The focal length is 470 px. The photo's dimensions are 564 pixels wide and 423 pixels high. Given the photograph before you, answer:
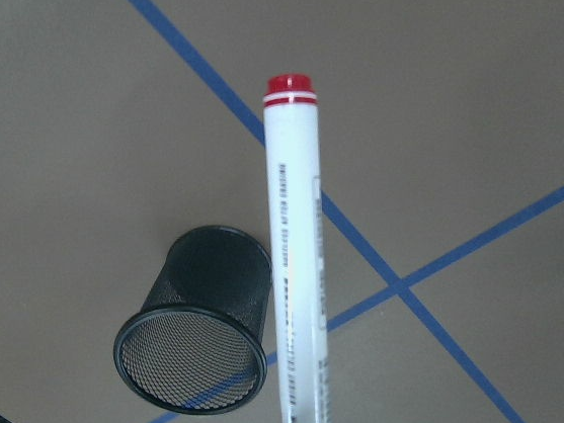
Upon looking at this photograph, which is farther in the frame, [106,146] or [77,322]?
[77,322]

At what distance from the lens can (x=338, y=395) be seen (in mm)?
422

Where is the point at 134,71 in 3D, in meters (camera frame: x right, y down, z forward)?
(-0.094, -0.090, 0.301)

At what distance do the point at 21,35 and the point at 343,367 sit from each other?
34.7 cm

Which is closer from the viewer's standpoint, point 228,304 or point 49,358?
point 228,304

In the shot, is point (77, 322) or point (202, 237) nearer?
point (202, 237)

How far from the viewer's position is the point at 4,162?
13.33 inches

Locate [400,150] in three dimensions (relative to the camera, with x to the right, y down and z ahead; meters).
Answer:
(0.078, -0.040, 0.312)

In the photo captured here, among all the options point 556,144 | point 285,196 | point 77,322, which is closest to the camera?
point 285,196

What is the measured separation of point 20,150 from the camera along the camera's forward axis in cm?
33.3

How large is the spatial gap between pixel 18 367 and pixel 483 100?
45.8 cm

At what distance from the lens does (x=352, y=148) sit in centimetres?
31.4

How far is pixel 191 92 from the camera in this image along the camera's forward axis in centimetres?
30.5

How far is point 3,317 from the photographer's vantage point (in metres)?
0.411

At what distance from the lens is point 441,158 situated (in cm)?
31.2

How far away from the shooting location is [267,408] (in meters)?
0.435

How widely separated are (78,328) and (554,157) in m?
0.395

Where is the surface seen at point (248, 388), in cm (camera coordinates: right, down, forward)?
(-2.0, 10.7, 28.1)

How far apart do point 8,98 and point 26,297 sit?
0.173 metres

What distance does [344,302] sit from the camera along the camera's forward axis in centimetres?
37.2

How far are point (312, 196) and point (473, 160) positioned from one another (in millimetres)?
229

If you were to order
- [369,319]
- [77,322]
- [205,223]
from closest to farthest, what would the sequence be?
[205,223]
[369,319]
[77,322]

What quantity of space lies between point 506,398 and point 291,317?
1.222 feet
